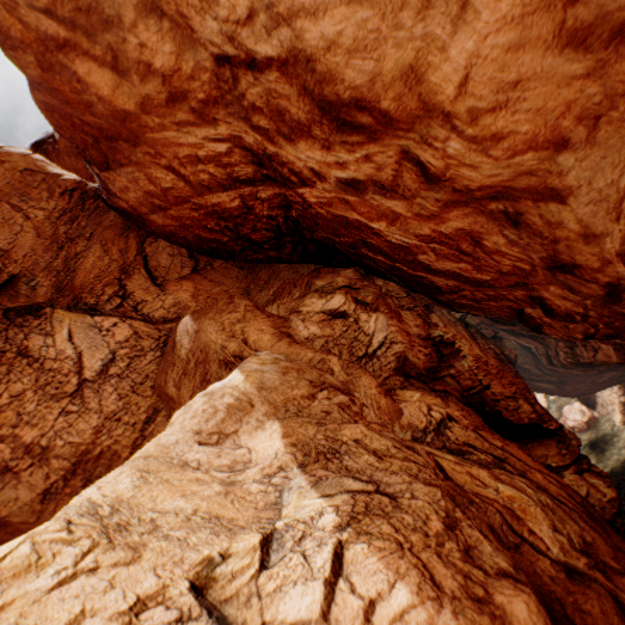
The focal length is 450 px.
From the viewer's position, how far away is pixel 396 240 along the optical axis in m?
12.8

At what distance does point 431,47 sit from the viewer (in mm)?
8117

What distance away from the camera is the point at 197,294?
57.7 ft

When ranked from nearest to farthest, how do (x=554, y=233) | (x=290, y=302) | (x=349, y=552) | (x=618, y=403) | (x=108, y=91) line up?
(x=349, y=552)
(x=554, y=233)
(x=108, y=91)
(x=290, y=302)
(x=618, y=403)

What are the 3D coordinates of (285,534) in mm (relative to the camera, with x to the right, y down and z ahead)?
(-366, 3109, 6163)

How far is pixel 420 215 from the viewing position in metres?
11.4

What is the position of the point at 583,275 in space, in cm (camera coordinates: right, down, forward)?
(645, -85, 1054)

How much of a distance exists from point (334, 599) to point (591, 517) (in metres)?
6.26

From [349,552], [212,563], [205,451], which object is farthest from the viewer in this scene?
[205,451]

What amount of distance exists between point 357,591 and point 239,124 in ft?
35.2

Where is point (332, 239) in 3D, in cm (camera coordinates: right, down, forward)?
(70, -249, 1567)

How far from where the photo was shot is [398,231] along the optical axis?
40.6ft

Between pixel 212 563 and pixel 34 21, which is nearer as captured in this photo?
pixel 212 563

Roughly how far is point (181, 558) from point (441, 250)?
9.62 m

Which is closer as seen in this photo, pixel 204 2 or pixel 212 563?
pixel 212 563

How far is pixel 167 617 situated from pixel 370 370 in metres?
8.48

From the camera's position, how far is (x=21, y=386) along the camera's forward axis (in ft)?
44.8

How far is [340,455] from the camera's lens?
8.00m

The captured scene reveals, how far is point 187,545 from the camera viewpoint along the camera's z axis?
641 centimetres

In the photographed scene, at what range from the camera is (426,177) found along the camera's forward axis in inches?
406

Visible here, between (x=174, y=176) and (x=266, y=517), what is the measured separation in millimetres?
11484

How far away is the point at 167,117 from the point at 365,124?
218 inches

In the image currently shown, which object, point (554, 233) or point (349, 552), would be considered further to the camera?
point (554, 233)
